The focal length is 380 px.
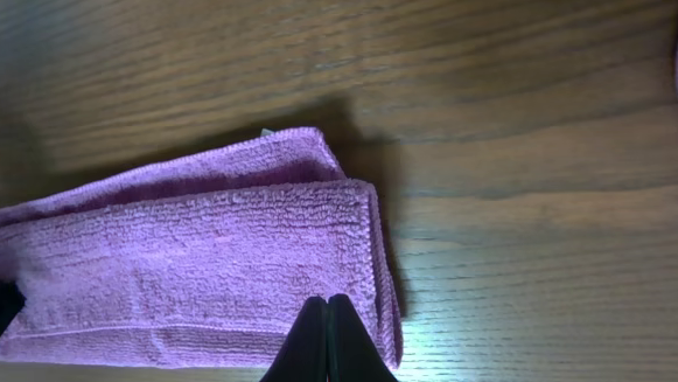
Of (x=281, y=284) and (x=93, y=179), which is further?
(x=93, y=179)

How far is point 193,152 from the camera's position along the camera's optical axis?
200 mm

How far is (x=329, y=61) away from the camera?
17.0 cm

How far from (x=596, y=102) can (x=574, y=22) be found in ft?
0.102

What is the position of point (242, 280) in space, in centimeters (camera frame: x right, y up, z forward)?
(-4.9, -4.5, 18.9)

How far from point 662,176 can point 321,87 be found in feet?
0.457

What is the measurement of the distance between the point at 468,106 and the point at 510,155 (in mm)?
27

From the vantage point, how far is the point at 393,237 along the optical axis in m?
0.180

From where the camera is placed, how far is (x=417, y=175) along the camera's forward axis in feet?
0.561

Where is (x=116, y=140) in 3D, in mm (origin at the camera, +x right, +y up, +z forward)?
(-129, 29, 211)

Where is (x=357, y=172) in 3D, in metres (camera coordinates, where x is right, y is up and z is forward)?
(0.008, 0.009, 0.178)

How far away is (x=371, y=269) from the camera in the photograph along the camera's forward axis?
6.33 inches

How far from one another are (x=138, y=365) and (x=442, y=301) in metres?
0.184

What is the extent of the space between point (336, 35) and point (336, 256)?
9.7cm

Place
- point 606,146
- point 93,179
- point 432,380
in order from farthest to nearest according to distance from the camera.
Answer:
point 93,179 → point 432,380 → point 606,146

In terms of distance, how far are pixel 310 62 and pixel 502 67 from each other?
81 millimetres

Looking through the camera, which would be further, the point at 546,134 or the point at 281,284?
the point at 281,284

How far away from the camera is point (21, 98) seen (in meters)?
0.224

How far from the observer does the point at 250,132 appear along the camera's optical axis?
0.617 feet

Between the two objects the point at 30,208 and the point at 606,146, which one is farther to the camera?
the point at 30,208

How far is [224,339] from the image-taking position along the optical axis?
204 mm

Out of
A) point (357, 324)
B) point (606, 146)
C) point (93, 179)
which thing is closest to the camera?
point (357, 324)

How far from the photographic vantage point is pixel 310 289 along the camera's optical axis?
17.8cm
